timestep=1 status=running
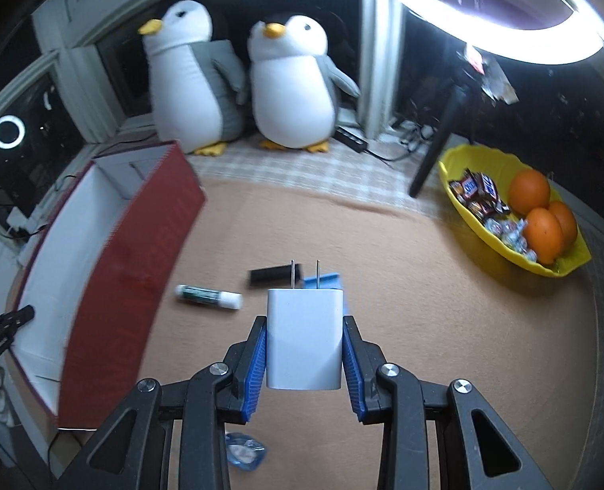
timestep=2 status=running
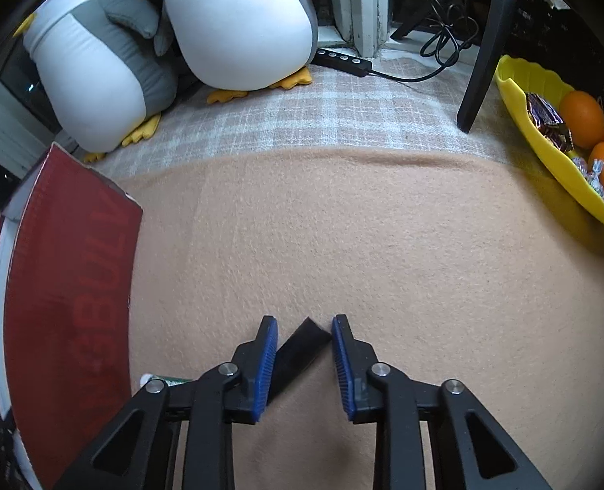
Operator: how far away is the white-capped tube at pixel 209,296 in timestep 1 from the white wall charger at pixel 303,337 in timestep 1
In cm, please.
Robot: 15 cm
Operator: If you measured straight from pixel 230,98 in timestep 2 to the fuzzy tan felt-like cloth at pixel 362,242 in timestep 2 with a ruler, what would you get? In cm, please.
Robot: 19 cm
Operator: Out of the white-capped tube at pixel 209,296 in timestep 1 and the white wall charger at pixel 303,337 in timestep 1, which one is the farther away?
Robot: the white-capped tube
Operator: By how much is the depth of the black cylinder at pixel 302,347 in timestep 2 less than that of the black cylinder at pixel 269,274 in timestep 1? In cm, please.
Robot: 12 cm
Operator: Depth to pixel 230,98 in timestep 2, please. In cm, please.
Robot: 20 cm
